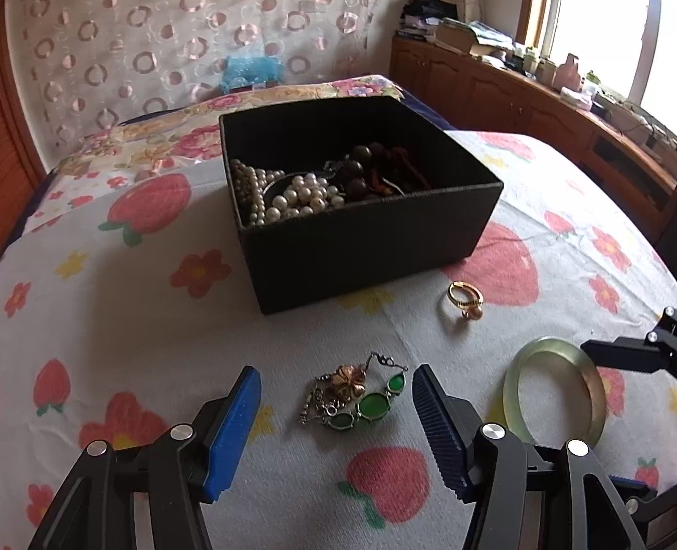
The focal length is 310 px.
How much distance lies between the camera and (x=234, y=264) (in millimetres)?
167

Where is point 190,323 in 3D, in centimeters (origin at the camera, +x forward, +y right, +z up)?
(14.1, -7.5, -2.4)

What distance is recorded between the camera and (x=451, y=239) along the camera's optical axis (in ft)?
0.50

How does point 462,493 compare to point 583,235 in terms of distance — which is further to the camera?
point 583,235

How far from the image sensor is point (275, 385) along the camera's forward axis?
0.12m

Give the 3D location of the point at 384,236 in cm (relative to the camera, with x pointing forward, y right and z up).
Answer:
(13.3, 2.0, 1.7)

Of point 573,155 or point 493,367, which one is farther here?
point 573,155

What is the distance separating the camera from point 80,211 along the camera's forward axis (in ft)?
0.67

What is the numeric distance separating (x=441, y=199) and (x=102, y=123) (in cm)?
215.3

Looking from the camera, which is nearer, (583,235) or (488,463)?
(488,463)

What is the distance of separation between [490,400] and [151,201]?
26.2cm

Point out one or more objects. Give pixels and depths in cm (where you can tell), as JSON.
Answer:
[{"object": "black box", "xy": [367, 248], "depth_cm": 13.4}, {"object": "green-stone bracelet", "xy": [355, 398]}, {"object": "gold ring", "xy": [465, 298]}, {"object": "strawberry-print sheet", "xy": [86, 303], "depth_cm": 14.4}]

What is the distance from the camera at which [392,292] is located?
0.16 metres

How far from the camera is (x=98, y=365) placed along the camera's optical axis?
0.12 m

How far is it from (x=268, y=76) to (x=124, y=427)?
1899 millimetres

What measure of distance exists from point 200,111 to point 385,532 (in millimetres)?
1326

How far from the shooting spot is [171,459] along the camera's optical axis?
0.194 feet

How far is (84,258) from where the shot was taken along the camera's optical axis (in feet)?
0.55
